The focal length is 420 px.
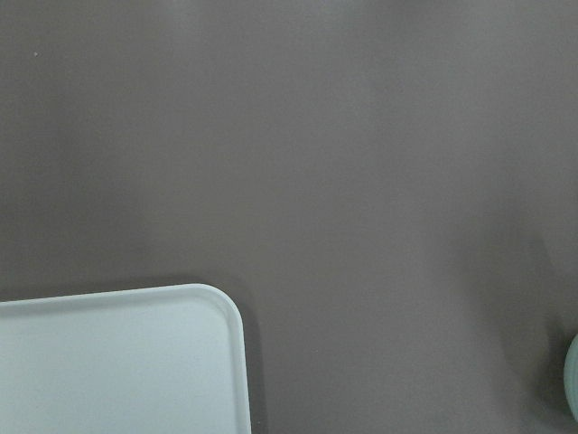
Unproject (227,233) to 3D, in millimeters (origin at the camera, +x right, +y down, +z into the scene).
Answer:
(-48, 11, 321)

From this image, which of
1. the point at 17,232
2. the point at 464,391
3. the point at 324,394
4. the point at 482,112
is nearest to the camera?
the point at 17,232

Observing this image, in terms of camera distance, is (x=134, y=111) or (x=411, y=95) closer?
(x=134, y=111)

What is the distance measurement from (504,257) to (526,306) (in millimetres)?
47

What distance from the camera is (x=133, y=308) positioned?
300 millimetres

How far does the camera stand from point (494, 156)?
376mm

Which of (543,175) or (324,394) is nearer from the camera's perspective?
(324,394)

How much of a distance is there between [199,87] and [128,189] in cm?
9.6

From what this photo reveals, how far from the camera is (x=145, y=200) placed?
312 millimetres

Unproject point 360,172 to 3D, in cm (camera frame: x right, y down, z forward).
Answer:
(5.9, -3.9, 34.9)

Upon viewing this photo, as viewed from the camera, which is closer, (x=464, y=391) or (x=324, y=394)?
(x=324, y=394)

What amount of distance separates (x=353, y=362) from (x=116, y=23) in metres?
0.320

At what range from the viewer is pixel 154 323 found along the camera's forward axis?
302 mm

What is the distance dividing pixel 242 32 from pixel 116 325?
24.5 cm

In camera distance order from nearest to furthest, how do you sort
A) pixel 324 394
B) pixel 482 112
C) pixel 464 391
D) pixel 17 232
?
1. pixel 17 232
2. pixel 324 394
3. pixel 464 391
4. pixel 482 112

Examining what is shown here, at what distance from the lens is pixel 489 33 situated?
0.389 meters

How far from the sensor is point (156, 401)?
0.295 metres

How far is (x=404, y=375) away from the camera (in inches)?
13.32

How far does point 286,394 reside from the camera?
1.045ft

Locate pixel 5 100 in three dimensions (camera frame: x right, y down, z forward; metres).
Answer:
(-0.203, -0.085, 0.299)

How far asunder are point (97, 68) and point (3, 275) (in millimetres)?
163

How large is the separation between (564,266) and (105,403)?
395 millimetres

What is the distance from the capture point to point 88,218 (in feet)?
0.992
